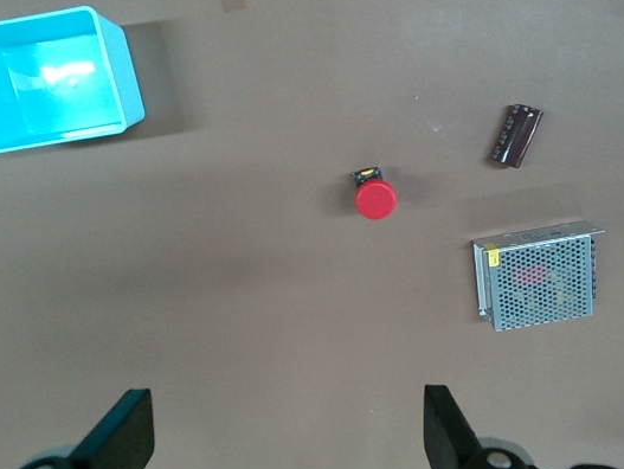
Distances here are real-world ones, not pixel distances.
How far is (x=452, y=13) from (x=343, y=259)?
27.9 centimetres

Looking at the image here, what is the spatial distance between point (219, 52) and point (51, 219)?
26.7cm

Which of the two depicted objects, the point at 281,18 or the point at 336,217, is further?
the point at 336,217

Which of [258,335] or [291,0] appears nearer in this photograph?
[291,0]

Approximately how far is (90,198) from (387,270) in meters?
0.343

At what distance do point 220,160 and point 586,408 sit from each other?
1.800 ft

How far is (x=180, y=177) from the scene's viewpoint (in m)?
0.499

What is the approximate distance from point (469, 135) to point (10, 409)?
658 millimetres

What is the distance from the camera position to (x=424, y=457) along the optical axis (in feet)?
2.006

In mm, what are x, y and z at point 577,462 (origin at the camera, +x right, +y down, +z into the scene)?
(355, 305, 609)

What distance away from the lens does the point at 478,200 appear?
500mm

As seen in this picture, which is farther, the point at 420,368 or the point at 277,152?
the point at 420,368

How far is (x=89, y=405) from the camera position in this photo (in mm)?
595

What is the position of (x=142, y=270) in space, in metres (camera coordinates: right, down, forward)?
(-0.196, 0.042, 0.534)

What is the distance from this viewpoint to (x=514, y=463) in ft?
0.338

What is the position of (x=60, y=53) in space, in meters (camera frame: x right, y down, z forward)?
(-0.253, -0.182, 0.459)

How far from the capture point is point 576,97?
1.522 ft

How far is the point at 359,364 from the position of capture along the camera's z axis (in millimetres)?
568

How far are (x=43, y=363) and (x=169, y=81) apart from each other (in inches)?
15.16

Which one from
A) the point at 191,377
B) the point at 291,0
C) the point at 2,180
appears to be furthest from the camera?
the point at 191,377

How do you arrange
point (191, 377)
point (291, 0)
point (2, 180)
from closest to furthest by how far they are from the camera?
point (291, 0)
point (2, 180)
point (191, 377)

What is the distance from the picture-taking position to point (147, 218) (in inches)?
20.26

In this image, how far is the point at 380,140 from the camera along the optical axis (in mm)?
483
